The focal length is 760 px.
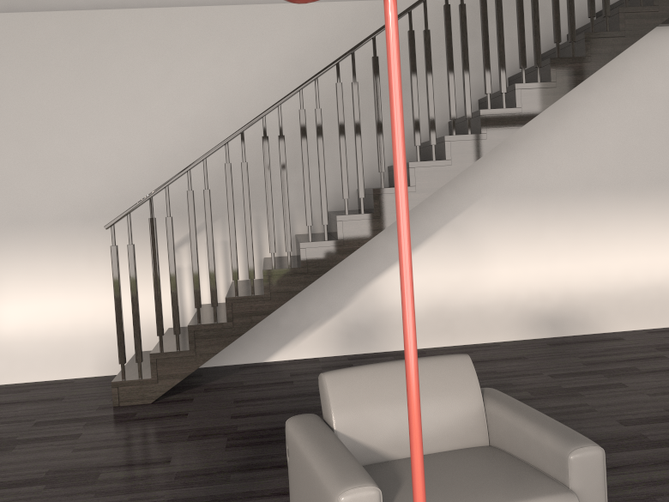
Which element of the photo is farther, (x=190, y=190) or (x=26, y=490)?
(x=190, y=190)

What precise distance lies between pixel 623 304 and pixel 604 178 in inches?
44.9

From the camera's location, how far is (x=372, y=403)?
3004 mm

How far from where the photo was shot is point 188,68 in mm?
6262

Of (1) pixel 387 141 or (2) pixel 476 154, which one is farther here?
(1) pixel 387 141

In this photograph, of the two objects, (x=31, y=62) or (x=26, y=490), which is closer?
(x=26, y=490)

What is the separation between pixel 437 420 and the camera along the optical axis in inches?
120

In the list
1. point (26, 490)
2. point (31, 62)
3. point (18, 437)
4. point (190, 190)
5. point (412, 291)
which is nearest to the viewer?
point (412, 291)

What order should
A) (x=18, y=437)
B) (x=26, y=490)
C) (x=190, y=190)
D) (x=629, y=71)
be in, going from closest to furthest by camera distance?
(x=26, y=490)
(x=18, y=437)
(x=190, y=190)
(x=629, y=71)

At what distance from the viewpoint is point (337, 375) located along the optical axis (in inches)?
120

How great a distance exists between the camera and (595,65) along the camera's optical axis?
218 inches

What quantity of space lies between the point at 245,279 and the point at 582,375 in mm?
2793

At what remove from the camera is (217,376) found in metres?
6.13

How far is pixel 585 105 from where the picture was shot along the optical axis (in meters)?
6.56

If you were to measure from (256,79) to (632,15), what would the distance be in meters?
3.00

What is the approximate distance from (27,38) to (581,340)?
5.24 meters

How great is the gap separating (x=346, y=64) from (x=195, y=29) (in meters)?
1.28

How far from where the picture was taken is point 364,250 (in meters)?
6.51

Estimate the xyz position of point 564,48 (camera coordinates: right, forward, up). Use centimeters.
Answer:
(182, 589, 160)

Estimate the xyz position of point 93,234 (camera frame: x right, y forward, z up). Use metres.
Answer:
(-1.98, 6.31, 0.14)

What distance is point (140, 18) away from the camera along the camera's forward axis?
244 inches

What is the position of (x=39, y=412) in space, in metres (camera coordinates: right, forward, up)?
(-2.05, 5.44, -1.12)

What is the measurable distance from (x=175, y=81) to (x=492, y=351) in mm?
3454
